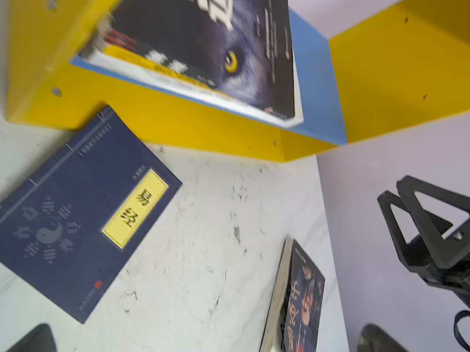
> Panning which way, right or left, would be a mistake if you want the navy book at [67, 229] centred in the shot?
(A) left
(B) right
B
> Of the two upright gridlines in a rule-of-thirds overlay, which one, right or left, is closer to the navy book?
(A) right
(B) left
B
